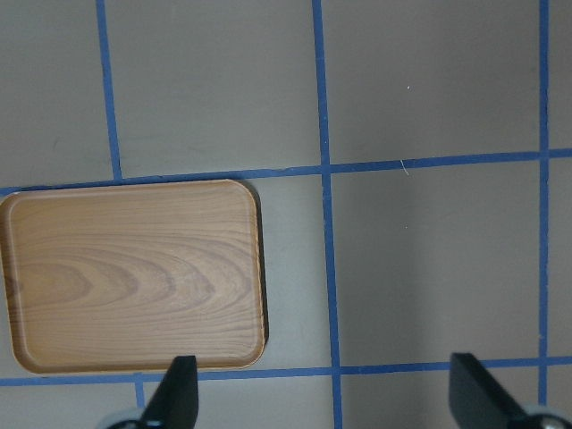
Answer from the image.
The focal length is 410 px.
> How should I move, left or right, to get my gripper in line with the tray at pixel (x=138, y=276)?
left
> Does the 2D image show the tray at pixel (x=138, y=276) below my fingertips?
no
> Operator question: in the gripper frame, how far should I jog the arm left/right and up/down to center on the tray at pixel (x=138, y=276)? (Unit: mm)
left: 196 mm and down: 53 mm
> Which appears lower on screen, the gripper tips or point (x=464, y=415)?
point (x=464, y=415)
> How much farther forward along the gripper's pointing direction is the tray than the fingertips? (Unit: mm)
333 mm
